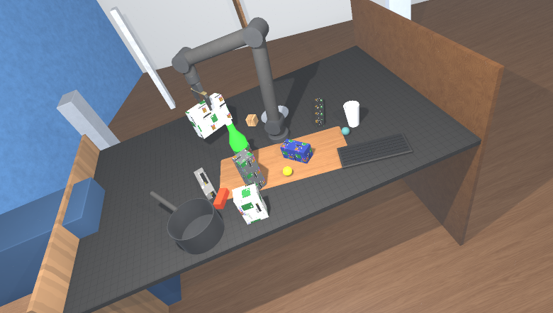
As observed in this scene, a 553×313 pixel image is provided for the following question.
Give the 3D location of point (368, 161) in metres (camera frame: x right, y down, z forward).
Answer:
(0.394, 0.022, 1.359)

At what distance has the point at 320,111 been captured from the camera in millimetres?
1654

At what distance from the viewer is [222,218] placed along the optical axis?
1.379 m

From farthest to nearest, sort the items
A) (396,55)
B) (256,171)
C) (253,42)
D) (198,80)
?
1. (396,55)
2. (198,80)
3. (256,171)
4. (253,42)

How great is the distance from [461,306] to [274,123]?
4.434ft

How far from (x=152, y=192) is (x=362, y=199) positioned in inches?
57.09

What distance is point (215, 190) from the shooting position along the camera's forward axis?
4.855 ft

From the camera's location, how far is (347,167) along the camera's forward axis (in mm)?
1378

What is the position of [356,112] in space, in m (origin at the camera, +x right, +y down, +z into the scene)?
(0.375, -0.206, 1.492)

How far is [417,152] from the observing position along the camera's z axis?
4.370ft

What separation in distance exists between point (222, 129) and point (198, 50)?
1.855ft

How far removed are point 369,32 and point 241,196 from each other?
128.9 cm

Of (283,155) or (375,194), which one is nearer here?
(283,155)

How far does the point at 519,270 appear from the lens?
1.661 metres

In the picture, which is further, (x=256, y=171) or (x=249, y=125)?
(x=249, y=125)

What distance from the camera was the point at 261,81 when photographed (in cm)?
140.3

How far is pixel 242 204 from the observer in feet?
4.040

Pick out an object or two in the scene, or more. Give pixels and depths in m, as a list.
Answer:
- pot [193, 223]: 1.400 m
- box [250, 203]: 1.239 m
- block [221, 198]: 1.418 m
